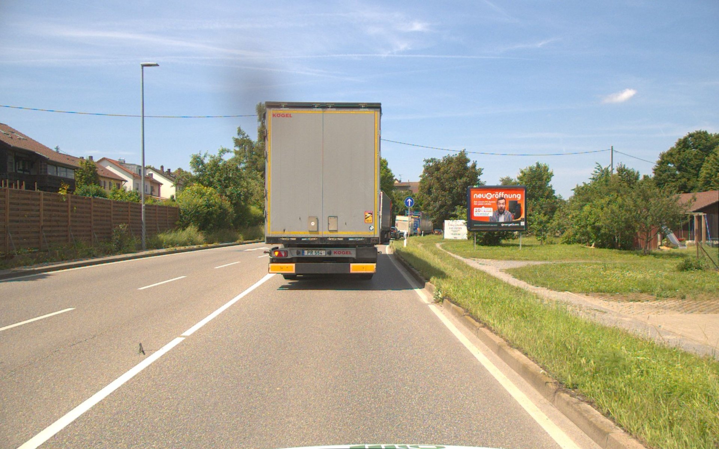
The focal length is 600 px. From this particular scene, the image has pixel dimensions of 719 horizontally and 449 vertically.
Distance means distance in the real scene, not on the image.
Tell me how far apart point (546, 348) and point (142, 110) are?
24983 millimetres

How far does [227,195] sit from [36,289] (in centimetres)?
3007

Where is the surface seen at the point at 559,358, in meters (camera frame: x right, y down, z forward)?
(1.92, 1.29, 5.98)

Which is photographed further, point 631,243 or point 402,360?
point 631,243

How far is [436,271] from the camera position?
15888 mm

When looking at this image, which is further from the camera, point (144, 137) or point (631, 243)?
point (631, 243)

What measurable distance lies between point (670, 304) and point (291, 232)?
365 inches

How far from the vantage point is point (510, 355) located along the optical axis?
21.8 feet

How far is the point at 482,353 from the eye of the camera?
7.11 meters

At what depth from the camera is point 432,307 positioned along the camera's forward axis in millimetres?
10790

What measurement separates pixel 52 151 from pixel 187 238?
113ft

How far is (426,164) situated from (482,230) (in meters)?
33.0

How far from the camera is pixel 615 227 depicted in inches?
1435

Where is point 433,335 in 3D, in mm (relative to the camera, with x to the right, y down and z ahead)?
(900, 1462, 8058)

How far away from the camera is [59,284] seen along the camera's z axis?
1415 centimetres

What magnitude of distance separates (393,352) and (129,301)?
250 inches

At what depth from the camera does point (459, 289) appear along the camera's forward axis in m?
11.1

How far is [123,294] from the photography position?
483 inches

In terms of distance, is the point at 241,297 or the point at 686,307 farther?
the point at 686,307

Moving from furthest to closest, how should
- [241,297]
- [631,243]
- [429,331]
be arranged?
[631,243]
[241,297]
[429,331]

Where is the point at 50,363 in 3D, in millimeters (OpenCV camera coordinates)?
(-3328, 1439, 6397)

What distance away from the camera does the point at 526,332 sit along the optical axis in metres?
7.21

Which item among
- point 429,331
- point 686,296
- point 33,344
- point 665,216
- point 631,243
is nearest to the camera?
point 33,344
